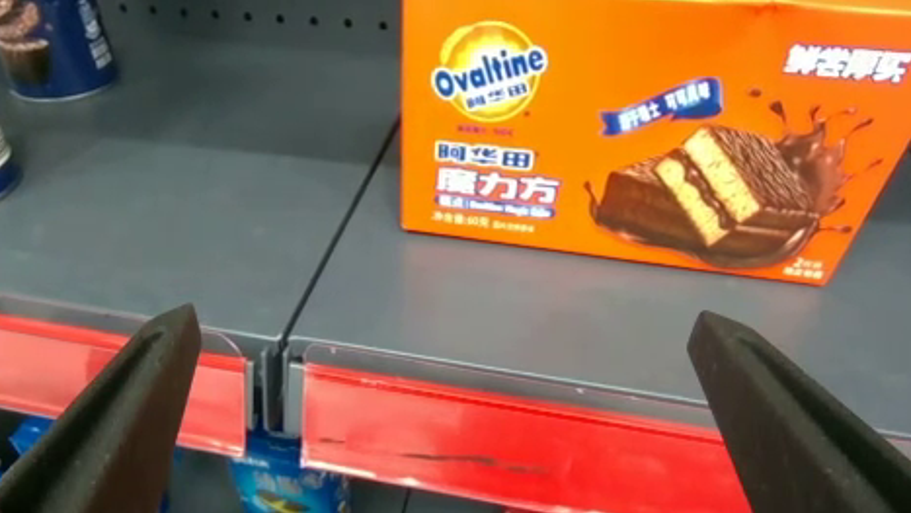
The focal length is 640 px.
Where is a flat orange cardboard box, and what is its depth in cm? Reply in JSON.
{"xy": [681, 127], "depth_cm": 24.1}
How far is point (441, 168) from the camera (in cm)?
27.4
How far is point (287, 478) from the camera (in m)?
0.572
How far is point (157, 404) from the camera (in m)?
0.102
